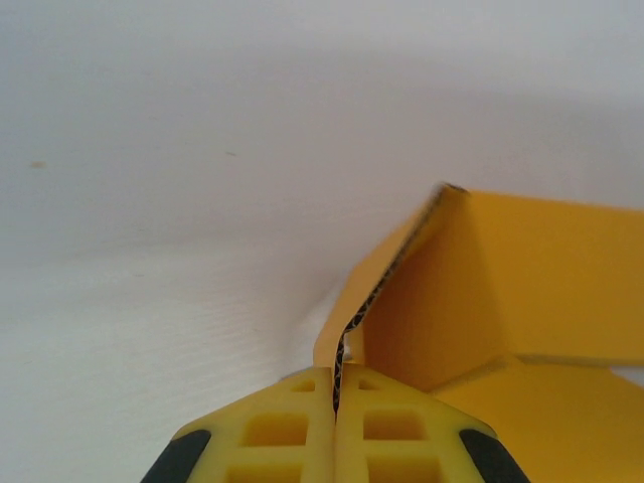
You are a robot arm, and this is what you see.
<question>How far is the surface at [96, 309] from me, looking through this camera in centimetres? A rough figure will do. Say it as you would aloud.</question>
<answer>Sixteen centimetres</answer>
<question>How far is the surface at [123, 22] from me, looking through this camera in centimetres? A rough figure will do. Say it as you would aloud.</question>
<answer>Eighteen centimetres</answer>
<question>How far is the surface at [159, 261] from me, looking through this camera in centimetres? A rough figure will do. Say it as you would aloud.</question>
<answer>Seventeen centimetres</answer>
